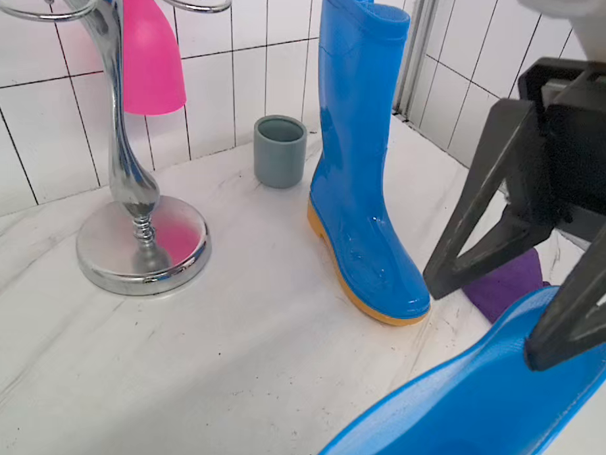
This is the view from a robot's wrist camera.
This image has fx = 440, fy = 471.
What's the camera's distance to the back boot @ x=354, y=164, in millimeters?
484 millimeters
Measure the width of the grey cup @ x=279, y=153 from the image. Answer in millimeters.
71 millimeters
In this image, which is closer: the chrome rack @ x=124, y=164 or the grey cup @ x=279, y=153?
The chrome rack
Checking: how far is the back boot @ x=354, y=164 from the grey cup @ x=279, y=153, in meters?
0.158 meters
